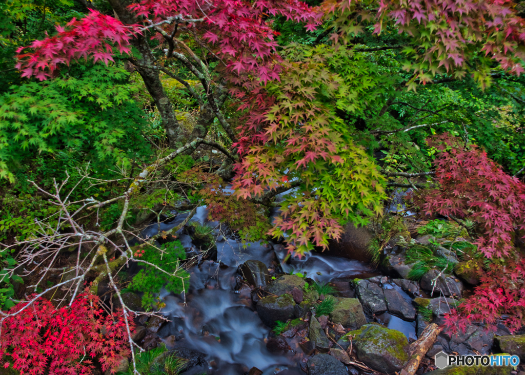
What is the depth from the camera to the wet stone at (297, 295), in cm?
493.8
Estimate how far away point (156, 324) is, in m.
4.531
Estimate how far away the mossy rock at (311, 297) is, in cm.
498.4
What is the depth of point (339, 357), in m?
4.020
